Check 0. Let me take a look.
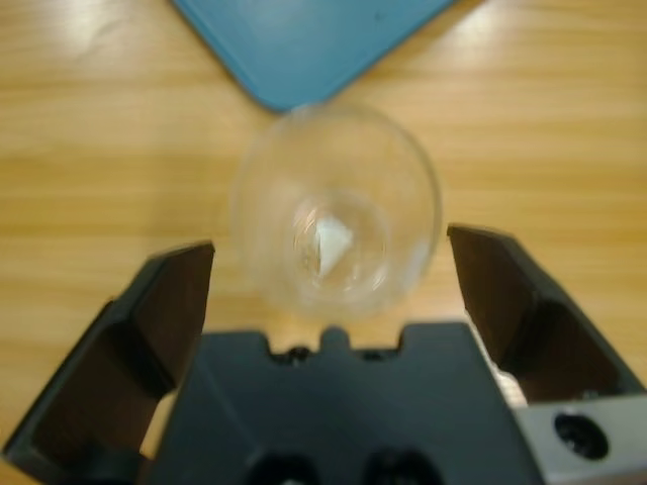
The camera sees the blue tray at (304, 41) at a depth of 19.6 cm.
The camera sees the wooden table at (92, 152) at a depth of 19.7 cm.
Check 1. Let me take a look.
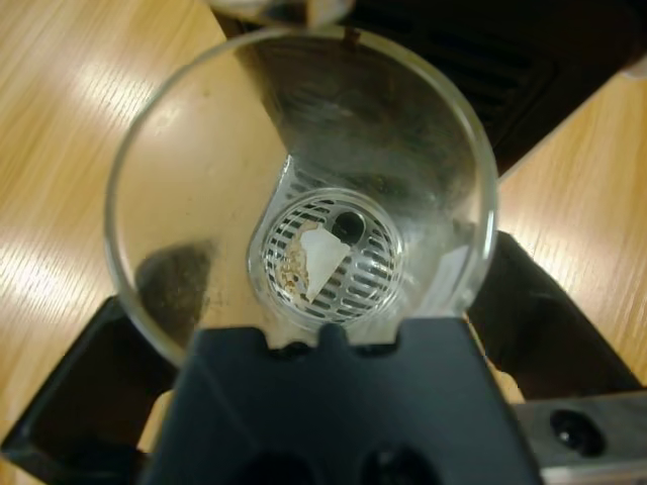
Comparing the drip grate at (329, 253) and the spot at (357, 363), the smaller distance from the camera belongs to the spot at (357, 363).
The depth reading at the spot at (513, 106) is 6.2 cm.
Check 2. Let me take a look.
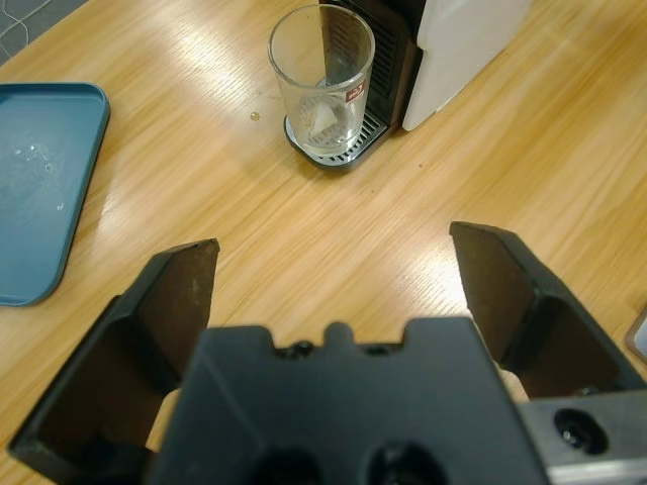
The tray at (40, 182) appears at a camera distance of 29.9 cm.
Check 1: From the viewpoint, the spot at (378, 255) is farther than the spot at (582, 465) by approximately 9.4 cm.
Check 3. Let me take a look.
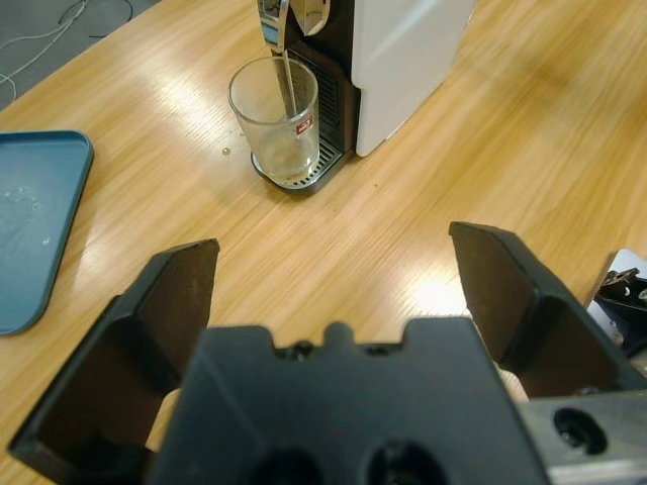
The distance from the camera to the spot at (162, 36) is 41.6 cm.
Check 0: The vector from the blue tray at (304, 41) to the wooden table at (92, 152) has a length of 15.8 cm.
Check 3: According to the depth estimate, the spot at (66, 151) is 35.2 cm from the camera.
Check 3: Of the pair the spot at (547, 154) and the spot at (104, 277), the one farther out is the spot at (547, 154).
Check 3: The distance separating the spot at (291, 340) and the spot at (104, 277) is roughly 20.3 cm.
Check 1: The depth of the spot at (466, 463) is 4.0 cm.
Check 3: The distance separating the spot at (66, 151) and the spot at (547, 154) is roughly 57.2 cm.
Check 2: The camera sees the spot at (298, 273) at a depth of 27.9 cm.
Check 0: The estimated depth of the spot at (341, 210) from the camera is 18.2 cm.
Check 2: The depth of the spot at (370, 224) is 28.9 cm.
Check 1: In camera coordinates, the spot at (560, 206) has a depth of 15.6 cm.
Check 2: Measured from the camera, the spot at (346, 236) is 28.6 cm away.
